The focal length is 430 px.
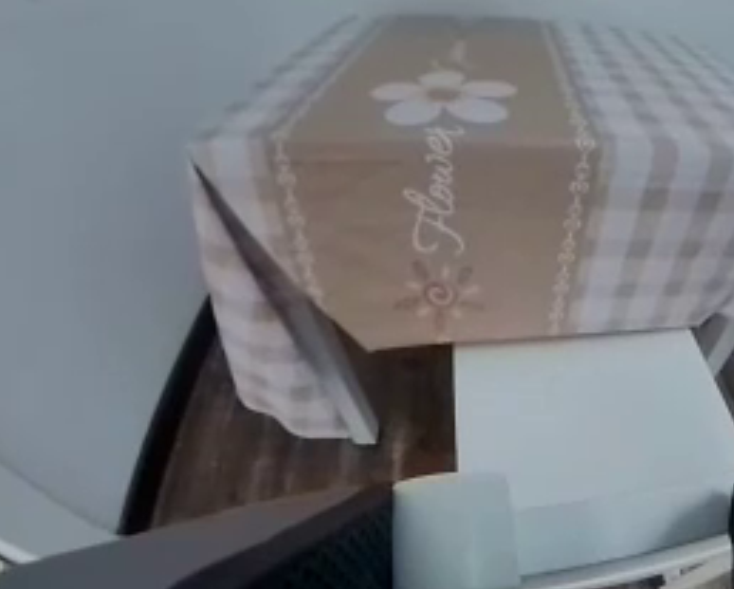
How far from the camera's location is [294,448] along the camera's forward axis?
1.05 meters

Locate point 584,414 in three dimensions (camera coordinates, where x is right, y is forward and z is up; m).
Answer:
(0.270, 0.502, -0.163)

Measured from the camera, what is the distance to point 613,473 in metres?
0.43

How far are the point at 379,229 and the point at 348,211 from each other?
1.53 inches

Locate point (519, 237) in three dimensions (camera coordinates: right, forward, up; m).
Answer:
(0.166, 0.464, 0.065)

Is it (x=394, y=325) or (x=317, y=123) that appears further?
(x=394, y=325)

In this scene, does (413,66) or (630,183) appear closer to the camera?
(630,183)

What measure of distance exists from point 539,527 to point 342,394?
76.1cm

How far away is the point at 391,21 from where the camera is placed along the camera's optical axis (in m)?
0.81

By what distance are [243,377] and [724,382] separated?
1.11 meters

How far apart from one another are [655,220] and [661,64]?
0.38 metres

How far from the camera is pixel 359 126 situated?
0.45 meters

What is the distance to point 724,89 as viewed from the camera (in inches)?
18.27

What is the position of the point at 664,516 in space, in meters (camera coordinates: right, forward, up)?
(0.066, 0.080, -0.056)

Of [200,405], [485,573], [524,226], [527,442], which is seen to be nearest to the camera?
[485,573]

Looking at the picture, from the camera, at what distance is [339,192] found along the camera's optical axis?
1.558 feet

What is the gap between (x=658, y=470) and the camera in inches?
16.36

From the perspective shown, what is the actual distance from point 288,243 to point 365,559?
0.47 m

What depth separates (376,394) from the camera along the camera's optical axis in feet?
3.61

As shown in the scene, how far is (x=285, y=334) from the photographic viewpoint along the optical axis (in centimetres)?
64.4

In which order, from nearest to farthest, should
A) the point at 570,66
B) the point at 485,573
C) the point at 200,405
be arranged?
the point at 485,573, the point at 570,66, the point at 200,405

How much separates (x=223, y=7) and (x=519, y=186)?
0.93 m
